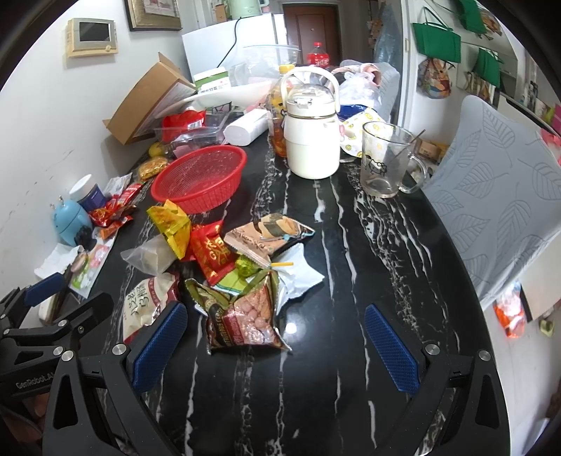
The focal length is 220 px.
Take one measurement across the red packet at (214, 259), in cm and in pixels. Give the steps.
True span ≈ 7.1 cm
Opposite edges: (202, 225), (221, 278)
Span in pixels = √((221 - 202)² + (278 - 225)²) = 56 px
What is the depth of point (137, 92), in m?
0.366
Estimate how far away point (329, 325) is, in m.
0.210
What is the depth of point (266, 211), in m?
0.334
